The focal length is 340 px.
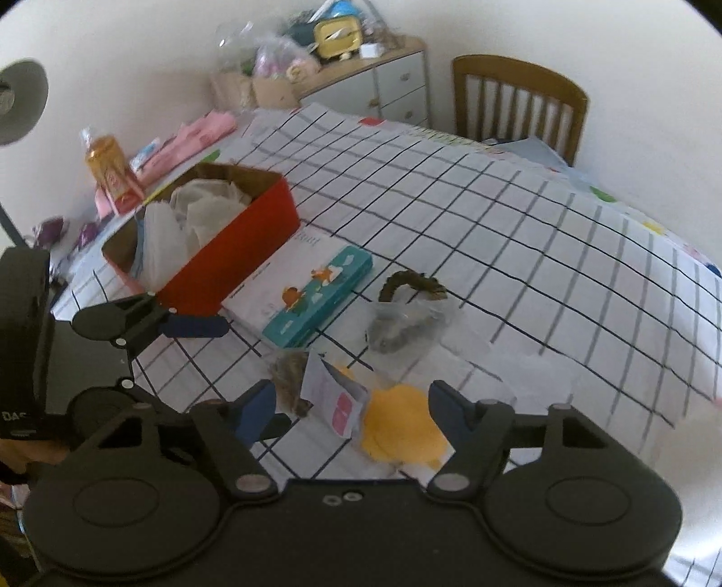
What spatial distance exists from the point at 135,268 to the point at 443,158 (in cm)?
42.4

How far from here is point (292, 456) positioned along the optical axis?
21.4cm

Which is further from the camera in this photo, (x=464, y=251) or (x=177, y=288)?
(x=464, y=251)

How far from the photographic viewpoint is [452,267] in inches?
11.55

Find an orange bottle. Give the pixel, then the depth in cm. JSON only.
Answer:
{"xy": [110, 174], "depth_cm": 42.9}

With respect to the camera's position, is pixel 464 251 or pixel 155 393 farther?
pixel 464 251

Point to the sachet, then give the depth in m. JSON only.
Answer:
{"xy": [334, 401], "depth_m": 0.196}

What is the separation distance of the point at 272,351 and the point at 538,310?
224 millimetres

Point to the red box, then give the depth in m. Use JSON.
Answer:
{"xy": [225, 267], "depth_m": 0.295}

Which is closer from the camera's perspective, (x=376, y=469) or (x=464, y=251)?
(x=376, y=469)

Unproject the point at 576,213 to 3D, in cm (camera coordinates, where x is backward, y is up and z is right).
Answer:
(-31.2, 10.8, 25.3)

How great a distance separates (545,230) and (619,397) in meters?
0.187

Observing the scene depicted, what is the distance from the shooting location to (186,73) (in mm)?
665

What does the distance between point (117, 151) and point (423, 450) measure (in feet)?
2.023

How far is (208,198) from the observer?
31.0 centimetres

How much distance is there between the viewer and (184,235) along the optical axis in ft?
0.937

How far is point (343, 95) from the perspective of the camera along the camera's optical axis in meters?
0.720

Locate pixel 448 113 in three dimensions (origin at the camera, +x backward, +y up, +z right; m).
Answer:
(-1.023, 0.697, 0.338)

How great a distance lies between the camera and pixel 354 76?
2.344 feet

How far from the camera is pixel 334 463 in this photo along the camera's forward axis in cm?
20.7
